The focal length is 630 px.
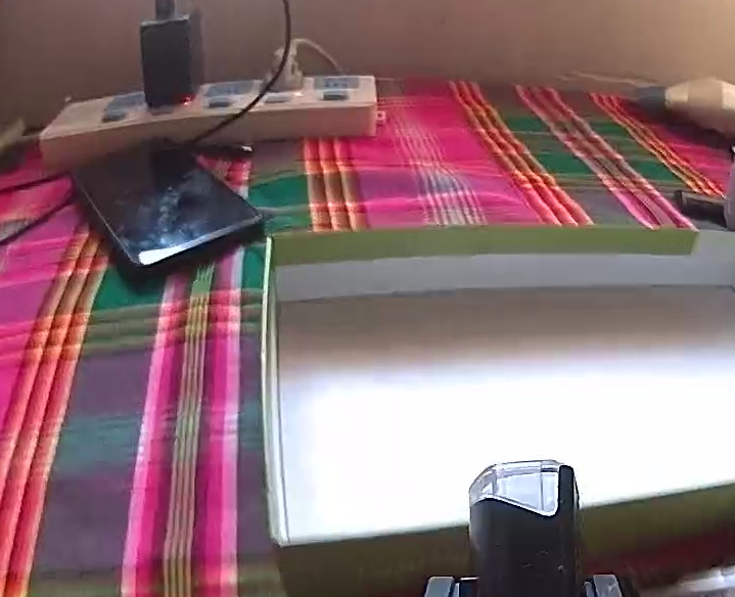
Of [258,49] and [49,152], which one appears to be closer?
[49,152]

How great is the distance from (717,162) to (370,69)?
32.6 centimetres

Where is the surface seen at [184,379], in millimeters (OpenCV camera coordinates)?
(-74, 29, 245)

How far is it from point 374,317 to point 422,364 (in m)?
0.04

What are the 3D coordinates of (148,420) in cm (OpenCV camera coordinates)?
(-8.5, 4.2, 22.9)

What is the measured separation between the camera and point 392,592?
168 millimetres

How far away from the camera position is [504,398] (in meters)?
0.23

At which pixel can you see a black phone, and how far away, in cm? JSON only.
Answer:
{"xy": [169, 213], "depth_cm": 33.6}

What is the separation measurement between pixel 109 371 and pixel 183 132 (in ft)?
0.76

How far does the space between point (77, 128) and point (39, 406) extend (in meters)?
0.27

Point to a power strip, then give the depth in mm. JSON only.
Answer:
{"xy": [213, 113], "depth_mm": 427}

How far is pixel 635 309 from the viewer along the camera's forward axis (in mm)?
280

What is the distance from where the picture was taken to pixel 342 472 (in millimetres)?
206

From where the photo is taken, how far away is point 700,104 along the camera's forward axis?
49.6 cm

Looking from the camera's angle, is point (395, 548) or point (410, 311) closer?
point (395, 548)

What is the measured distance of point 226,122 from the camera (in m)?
0.43

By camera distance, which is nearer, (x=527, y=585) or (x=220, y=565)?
(x=527, y=585)

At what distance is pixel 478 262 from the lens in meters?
0.28

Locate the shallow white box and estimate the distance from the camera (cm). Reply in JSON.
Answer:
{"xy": [315, 396], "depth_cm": 23.5}

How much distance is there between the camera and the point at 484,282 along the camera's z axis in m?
0.28
